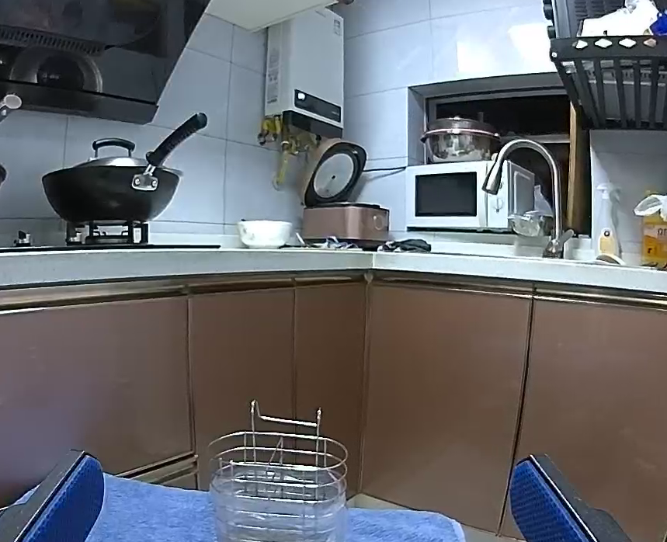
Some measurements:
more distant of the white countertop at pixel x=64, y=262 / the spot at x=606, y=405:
spot at x=606, y=405
